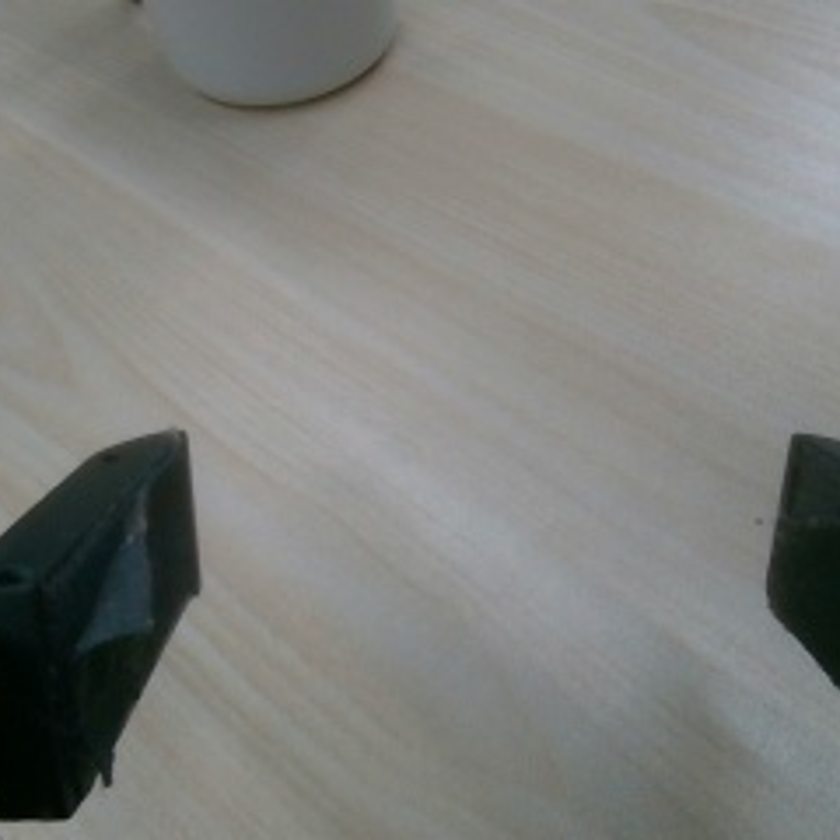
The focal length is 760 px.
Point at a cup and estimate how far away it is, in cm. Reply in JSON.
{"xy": [257, 50], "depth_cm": 20.0}
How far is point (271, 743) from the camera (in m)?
0.128
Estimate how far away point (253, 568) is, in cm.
14.5
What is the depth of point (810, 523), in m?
0.090
